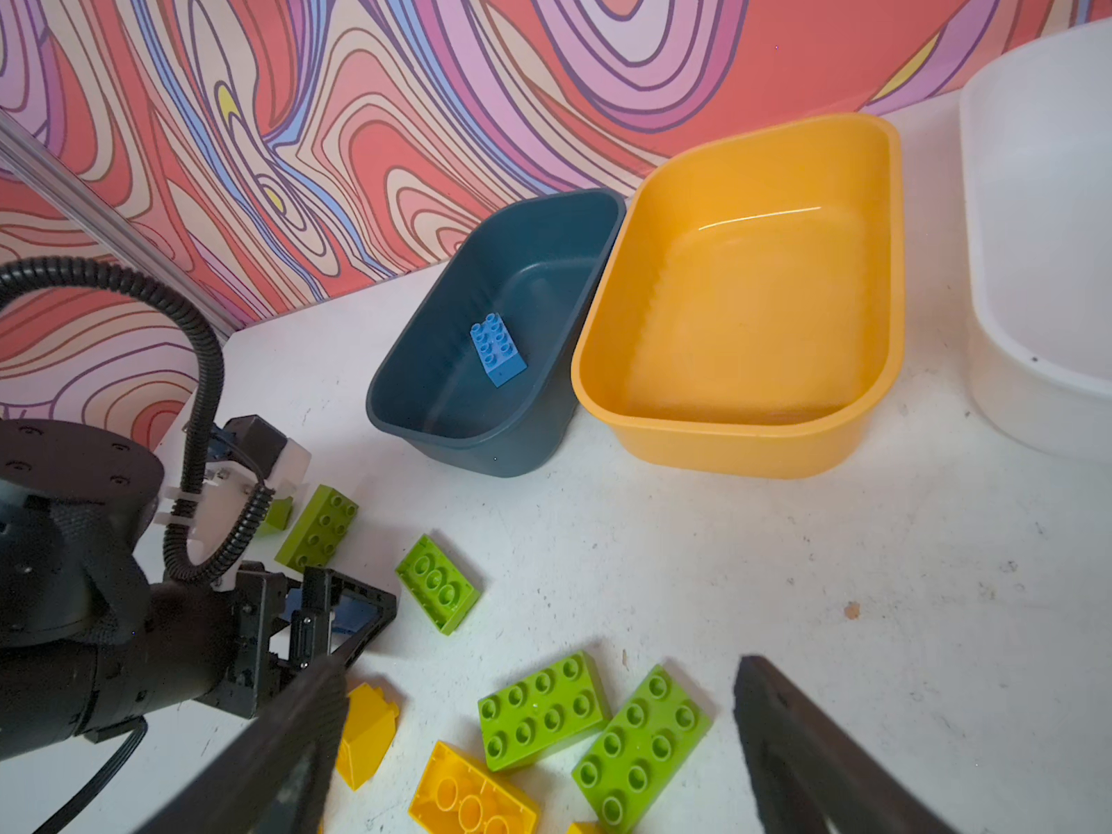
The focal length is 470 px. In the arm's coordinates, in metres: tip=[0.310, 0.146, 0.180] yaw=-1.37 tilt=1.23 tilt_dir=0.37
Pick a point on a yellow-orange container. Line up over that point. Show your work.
Yellow-orange container: at (738, 357)
Where the gripper would land: (690, 774)
Offset right in the image: about 0.083 m
Offset up in the image: about 0.210 m
Image right, in the arm's axes = (cos(yaw), sin(yaw)) = (cos(-1.37), sin(-1.37)) = (0.199, -0.980)
Image up, in the arm's axes = (-sin(yaw), cos(yaw)) = (0.980, 0.199)
Move = offset right * image right + offset up * image up = 0.083 * (0.199, -0.980) + 0.210 * (0.980, 0.199) = (0.222, -0.040) m
New position = tip + move = (0.310, 0.146) + (0.222, -0.040) = (0.532, 0.106) m
Distance to move = sqrt(0.222^2 + (-0.040)^2) = 0.226 m
Lined up before moving (within 0.02 m)? 0.226 >= 0.02, so no
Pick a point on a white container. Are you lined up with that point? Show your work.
White container: at (1063, 218)
Where the gripper would land: (690, 774)
Offset right in the image: about 0.270 m
Offset up in the image: about 0.231 m
Image right, in the arm's axes = (cos(yaw), sin(yaw)) = (cos(-1.37), sin(-1.37)) = (0.199, -0.980)
Image up, in the arm's axes = (-sin(yaw), cos(yaw)) = (0.980, 0.199)
Move = offset right * image right + offset up * image up = 0.270 * (0.199, -0.980) + 0.231 * (0.980, 0.199) = (0.280, -0.219) m
New position = tip + move = (0.310, 0.146) + (0.280, -0.219) = (0.590, -0.073) m
Distance to move = sqrt(0.280^2 + (-0.219)^2) = 0.355 m
Lined up (within 0.02 m)? 0.355 >= 0.02, so no
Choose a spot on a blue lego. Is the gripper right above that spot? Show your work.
Blue lego: at (497, 352)
Where the gripper would land: (690, 774)
Offset right in the image: about -0.092 m
Offset up in the image: about 0.280 m
Image right, in the arm's axes = (cos(yaw), sin(yaw)) = (cos(-1.37), sin(-1.37)) = (0.199, -0.980)
Image up, in the arm's axes = (-sin(yaw), cos(yaw)) = (0.980, 0.199)
Move = offset right * image right + offset up * image up = -0.092 * (0.199, -0.980) + 0.280 * (0.980, 0.199) = (0.256, 0.146) m
New position = tip + move = (0.310, 0.146) + (0.256, 0.146) = (0.566, 0.292) m
Distance to move = sqrt(0.256^2 + 0.146^2) = 0.295 m
Lined up (within 0.02 m)? 0.295 >= 0.02, so no
